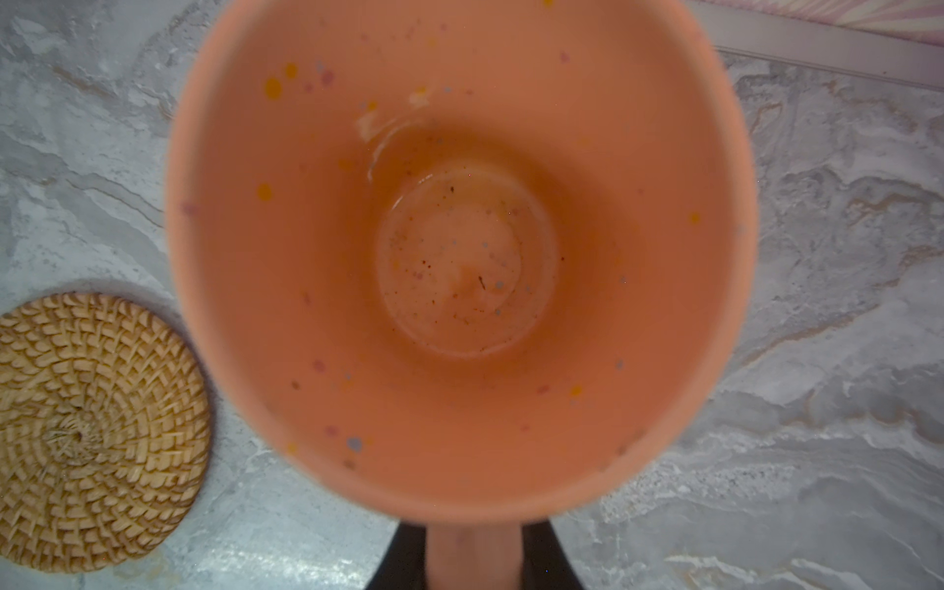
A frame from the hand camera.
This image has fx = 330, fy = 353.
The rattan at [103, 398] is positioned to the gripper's left.
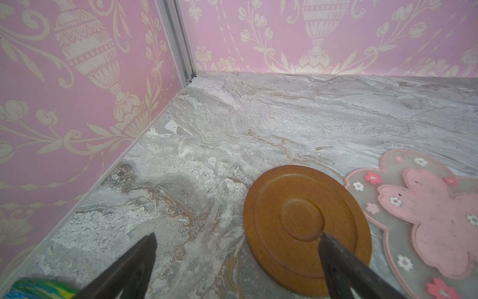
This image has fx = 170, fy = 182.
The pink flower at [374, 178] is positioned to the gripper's right.
